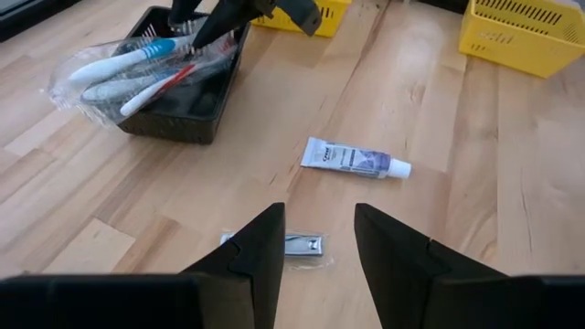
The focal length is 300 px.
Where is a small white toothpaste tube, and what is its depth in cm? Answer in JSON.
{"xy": [327, 155], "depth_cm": 28.3}
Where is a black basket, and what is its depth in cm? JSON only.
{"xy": [179, 118], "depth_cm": 24.0}
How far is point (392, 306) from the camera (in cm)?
7.6
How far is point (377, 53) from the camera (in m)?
0.404
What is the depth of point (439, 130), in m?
0.331
